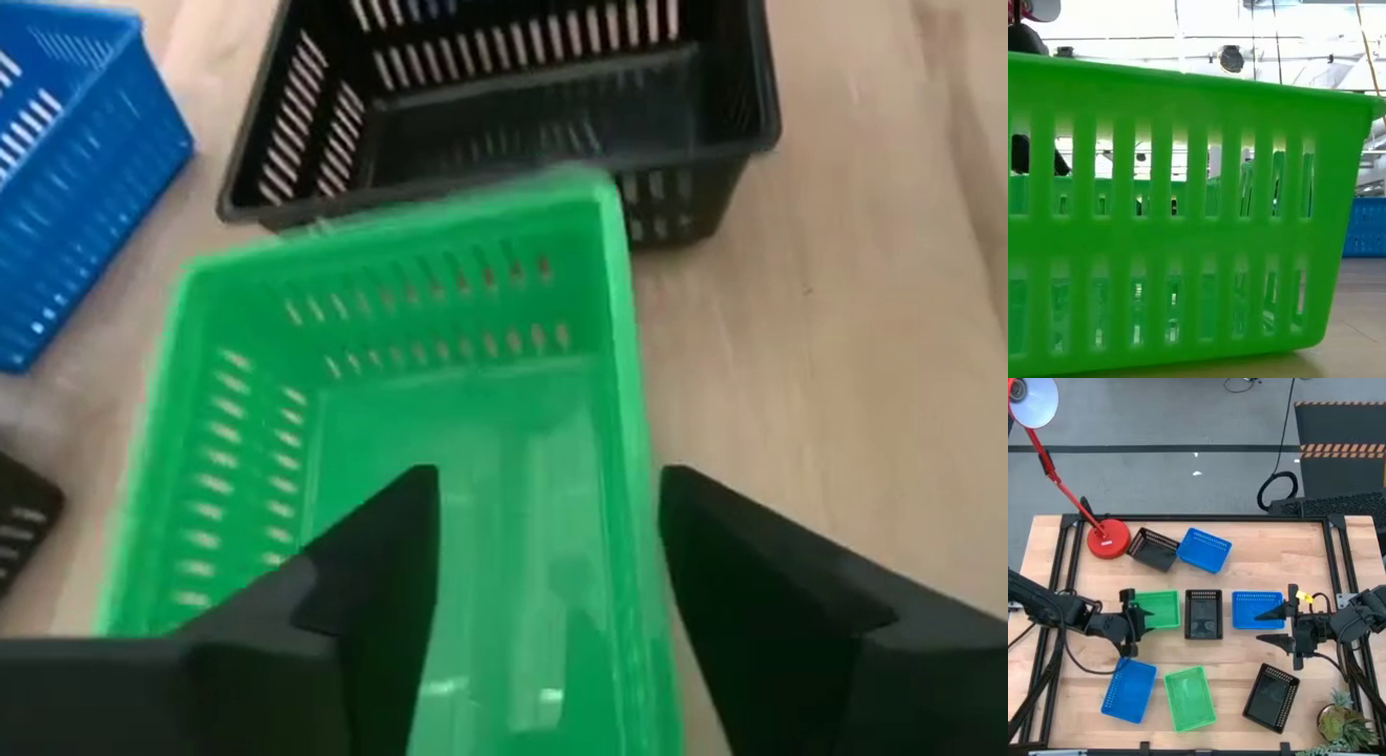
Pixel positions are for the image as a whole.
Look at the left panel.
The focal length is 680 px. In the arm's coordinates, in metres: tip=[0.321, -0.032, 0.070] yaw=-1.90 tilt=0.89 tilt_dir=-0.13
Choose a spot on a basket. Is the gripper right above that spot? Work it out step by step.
Basket: at (419, 360)
Where the gripper would land: (597, 599)
Error right in the picture ≈ -0.048 m
Error up in the picture ≈ 0.072 m
Picture right, in the arm's axes = (cos(yaw), sin(yaw)) = (cos(-1.90), sin(-1.90)) = (-0.323, -0.946)
Picture up, in the arm's axes = (-sin(yaw), cos(yaw)) = (0.946, -0.323)
Move = error right × picture right + error up × picture up = -0.048 × (-0.323, -0.946) + 0.072 × (0.946, -0.323) = (0.084, 0.022) m
Goal = tip + move = (0.321, -0.032) + (0.084, 0.022) = (0.405, -0.010) m
Length of the move = √(0.084² + 0.022²) = 0.087 m
Lined up (within 0.02 m)? 0.087 ≥ 0.02, so no
